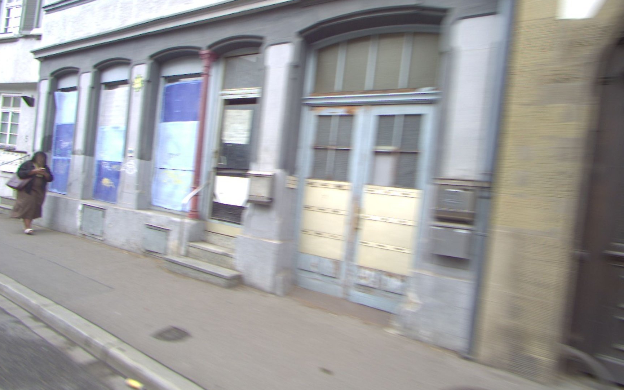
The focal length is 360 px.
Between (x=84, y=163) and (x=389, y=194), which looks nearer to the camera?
(x=389, y=194)

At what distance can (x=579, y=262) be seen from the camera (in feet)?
9.87

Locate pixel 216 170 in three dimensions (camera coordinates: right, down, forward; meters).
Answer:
(-1.52, -0.37, 5.74)

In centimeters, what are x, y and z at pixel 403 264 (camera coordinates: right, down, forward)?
(106, 77, 406)

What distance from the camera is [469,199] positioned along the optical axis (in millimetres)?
3368

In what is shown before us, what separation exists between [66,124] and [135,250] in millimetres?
4145

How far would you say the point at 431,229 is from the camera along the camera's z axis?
362cm

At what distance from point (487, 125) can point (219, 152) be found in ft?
12.9

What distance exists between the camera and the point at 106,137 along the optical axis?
24.1ft

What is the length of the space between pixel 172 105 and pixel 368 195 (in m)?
4.05

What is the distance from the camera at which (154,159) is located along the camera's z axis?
6544 mm

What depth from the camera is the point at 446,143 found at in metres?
3.61

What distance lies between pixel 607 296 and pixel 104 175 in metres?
8.04

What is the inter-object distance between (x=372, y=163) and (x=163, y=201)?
395cm

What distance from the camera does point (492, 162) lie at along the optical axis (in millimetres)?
3238

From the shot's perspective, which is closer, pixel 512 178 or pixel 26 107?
pixel 512 178

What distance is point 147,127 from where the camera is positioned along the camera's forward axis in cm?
646

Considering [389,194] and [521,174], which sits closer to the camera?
[521,174]

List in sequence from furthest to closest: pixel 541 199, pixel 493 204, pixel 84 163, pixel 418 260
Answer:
pixel 84 163 → pixel 418 260 → pixel 493 204 → pixel 541 199

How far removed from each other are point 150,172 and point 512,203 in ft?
19.1

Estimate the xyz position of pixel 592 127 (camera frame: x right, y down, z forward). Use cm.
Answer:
(230, -53, 289)

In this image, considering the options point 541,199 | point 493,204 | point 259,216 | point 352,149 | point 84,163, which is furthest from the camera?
point 84,163

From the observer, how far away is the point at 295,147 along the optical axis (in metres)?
4.76
